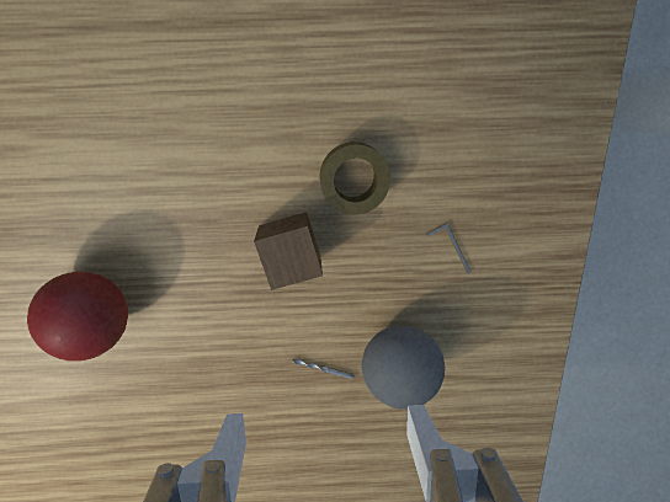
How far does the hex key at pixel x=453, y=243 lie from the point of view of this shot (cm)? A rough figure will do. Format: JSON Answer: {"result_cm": 37}
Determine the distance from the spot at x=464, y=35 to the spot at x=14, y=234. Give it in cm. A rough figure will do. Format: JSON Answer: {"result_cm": 36}
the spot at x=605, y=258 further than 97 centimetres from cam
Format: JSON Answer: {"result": true}
